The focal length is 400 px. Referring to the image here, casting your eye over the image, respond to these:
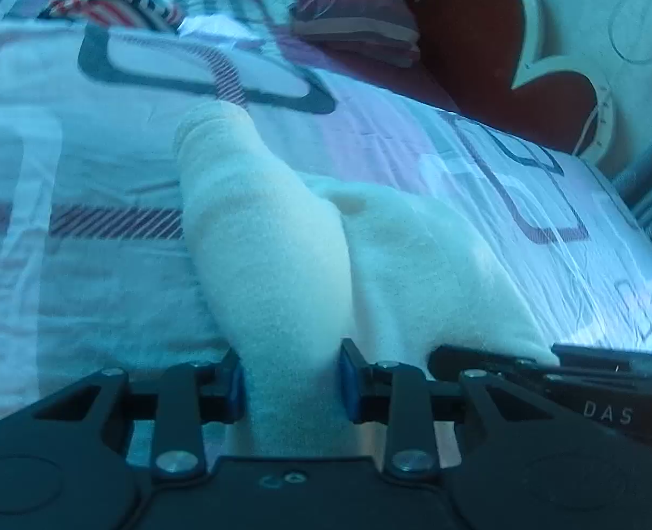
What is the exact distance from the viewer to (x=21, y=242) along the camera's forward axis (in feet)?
0.537

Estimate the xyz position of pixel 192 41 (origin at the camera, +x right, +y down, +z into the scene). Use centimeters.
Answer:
(-13.5, -23.3, 35.3)

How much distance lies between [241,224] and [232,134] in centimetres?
5.8

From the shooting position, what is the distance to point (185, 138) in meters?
0.195

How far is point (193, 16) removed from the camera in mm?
987

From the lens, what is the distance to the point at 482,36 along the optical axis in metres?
1.236

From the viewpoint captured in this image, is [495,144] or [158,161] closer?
[158,161]

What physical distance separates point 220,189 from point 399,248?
8.8cm

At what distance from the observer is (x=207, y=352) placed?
7.25 inches

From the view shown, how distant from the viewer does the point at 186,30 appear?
0.822 meters

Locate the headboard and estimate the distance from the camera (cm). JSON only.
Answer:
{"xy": [484, 43], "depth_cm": 123.3}

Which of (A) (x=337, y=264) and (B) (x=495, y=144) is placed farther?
(B) (x=495, y=144)

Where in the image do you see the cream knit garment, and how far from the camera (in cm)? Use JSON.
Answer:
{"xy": [263, 264], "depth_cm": 15.4}

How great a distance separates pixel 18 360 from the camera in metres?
0.134

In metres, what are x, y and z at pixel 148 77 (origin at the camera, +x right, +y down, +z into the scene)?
(-0.147, -0.157, 0.286)

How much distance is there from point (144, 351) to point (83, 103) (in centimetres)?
19.6

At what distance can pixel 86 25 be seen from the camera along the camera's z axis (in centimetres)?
29.2

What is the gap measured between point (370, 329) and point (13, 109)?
0.276m
